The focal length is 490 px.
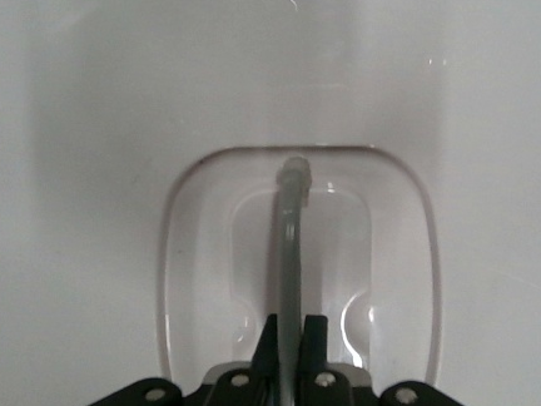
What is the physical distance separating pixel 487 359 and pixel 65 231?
0.151 m

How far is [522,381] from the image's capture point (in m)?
0.168

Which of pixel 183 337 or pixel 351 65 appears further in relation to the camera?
pixel 183 337

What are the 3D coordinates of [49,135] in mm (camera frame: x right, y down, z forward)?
(-70, -22, 163)

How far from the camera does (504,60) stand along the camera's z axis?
144 millimetres

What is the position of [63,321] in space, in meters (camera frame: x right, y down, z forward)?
(-0.071, 0.041, 0.178)

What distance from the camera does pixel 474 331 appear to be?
165 millimetres

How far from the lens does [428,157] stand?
0.503 ft

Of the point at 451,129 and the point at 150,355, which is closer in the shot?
the point at 451,129

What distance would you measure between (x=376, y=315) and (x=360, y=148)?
0.192 ft

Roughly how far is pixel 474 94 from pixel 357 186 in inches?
1.88

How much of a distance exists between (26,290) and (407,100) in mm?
142

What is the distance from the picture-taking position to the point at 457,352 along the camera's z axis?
16.7cm

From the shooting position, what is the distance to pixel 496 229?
0.156 meters

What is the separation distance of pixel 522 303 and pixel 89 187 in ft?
0.499

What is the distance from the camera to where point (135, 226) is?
16.9cm

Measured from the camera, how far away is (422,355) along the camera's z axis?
0.169 m

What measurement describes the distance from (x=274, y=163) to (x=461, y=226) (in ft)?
0.215

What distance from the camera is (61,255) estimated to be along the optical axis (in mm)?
172

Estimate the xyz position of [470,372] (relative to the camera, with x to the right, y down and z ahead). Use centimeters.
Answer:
(7.1, 6.0, 16.8)

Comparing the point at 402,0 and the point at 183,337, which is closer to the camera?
the point at 402,0
